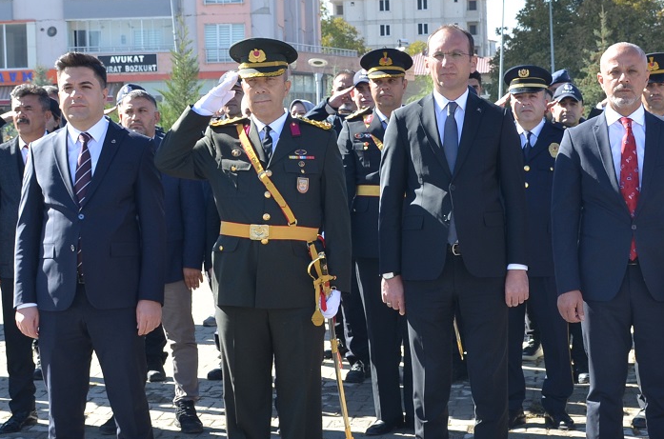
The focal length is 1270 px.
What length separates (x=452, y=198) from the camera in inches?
252

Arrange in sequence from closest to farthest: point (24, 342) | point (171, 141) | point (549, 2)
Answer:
point (171, 141), point (24, 342), point (549, 2)

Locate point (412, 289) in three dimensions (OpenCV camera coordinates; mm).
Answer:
(416, 356, 6529)

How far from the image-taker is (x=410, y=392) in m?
8.76

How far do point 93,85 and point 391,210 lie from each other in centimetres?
165

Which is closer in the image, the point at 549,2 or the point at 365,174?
the point at 365,174

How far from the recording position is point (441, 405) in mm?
6514

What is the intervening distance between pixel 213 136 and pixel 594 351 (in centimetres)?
221

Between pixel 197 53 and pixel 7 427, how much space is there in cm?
5620

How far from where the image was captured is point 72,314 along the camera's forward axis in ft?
21.3

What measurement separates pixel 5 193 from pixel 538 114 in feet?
12.4

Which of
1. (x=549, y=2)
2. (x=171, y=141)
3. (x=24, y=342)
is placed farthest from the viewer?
(x=549, y=2)

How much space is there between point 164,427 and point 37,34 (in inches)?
2305

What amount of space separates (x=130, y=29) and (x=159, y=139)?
187ft

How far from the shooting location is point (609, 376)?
6348mm

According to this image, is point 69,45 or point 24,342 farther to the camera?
point 69,45

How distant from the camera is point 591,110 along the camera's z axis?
868 centimetres

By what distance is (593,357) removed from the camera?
20.9ft

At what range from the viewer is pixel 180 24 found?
207ft

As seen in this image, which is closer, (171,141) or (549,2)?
(171,141)

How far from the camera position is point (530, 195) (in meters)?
8.76

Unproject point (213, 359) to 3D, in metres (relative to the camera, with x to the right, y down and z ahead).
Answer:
(-1.07, 1.27, 11.72)

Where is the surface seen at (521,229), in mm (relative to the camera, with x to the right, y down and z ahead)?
(963, 49, 6434)
